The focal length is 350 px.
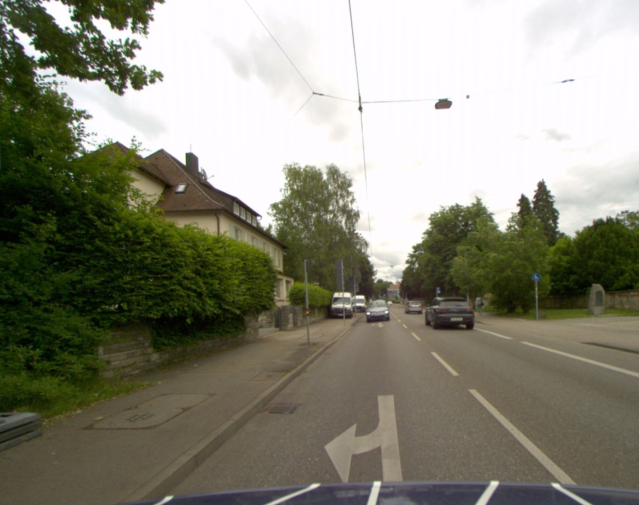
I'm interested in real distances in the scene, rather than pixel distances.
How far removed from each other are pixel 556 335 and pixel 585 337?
1152mm

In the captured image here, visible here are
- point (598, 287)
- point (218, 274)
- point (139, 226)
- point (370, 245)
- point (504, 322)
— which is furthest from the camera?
point (370, 245)

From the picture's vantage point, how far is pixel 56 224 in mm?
7416

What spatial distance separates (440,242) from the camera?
180 feet

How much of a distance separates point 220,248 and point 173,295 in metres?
3.12

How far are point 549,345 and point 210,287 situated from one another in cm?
962

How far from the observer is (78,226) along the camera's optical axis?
7.37m

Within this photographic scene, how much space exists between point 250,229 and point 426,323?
53.0ft

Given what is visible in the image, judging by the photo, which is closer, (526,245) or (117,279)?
(117,279)

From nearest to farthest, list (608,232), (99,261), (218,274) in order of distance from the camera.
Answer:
(99,261) → (218,274) → (608,232)

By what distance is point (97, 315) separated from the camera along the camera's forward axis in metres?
6.83

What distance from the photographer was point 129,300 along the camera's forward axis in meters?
7.18

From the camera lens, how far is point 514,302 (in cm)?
2523

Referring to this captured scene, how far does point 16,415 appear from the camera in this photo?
4.98m

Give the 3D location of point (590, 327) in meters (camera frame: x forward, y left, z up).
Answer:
(12.62, -11.41, -3.03)

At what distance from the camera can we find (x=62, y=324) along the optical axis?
6.14 meters

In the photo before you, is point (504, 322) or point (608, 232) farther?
point (608, 232)

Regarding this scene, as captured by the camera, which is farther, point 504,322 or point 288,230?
point 288,230

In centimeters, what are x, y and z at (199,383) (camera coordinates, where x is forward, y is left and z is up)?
(714, 235, -266)

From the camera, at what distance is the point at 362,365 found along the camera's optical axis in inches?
341

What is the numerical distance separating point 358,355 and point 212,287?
465cm

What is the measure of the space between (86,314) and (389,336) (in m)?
9.92

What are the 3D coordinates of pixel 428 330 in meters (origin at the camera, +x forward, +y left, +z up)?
(14.31, -4.83, -3.38)
